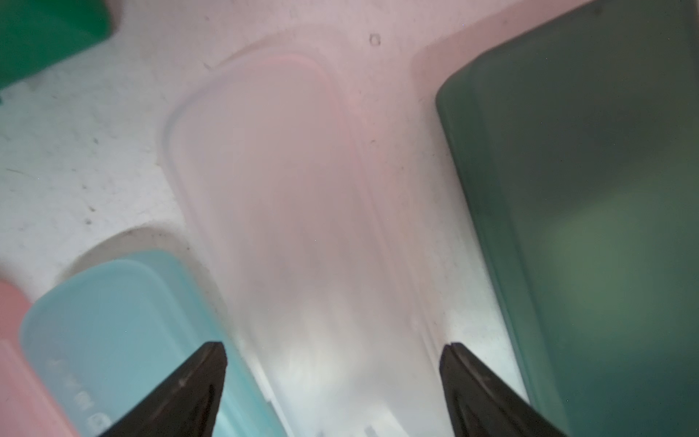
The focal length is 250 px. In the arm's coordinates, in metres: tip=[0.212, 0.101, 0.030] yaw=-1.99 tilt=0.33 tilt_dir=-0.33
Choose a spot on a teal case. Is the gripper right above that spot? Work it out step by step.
Teal case: pixel (113, 321)
Spot straight below the gripper: (344, 321)
Offset right in the picture ~ -0.100 m
Offset up in the picture ~ 0.007 m
Picture right, in the arm's axes = (cos(yaw), sin(yaw)) = (cos(-1.99), sin(-1.99)) = (-0.407, -0.913)
Picture up, in the arm's axes = (-sin(yaw), cos(yaw)) = (0.913, -0.407)
Move = offset right * picture right + offset up * picture up = -0.100 * (-0.407, -0.913) + 0.007 * (0.913, -0.407) = (0.047, 0.088) m
Target = tip + move = (0.212, 0.101) + (0.047, 0.088) = (0.259, 0.189) m
Length of the move = sqrt(0.047**2 + 0.088**2) = 0.100 m
Lined up (within 0.02 m)? 0.100 >= 0.02, so no
